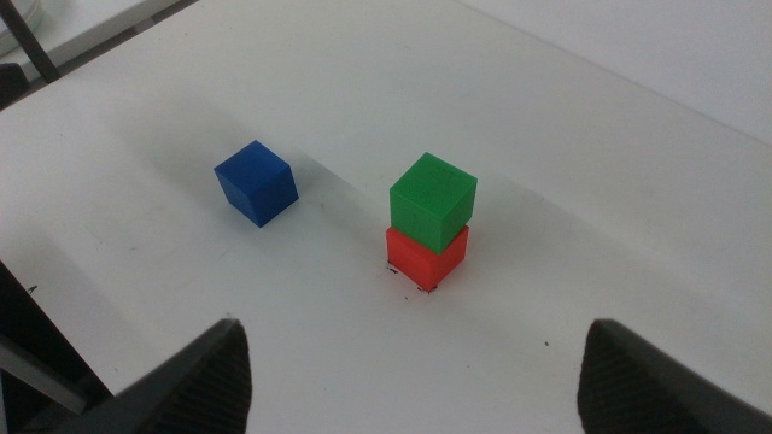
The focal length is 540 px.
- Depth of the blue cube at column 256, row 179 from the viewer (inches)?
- about 19.7 inches
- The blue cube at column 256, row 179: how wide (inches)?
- about 2.7 inches
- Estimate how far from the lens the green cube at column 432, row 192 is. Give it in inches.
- about 16.1 inches
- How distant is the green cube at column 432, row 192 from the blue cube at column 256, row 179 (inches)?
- about 7.1 inches
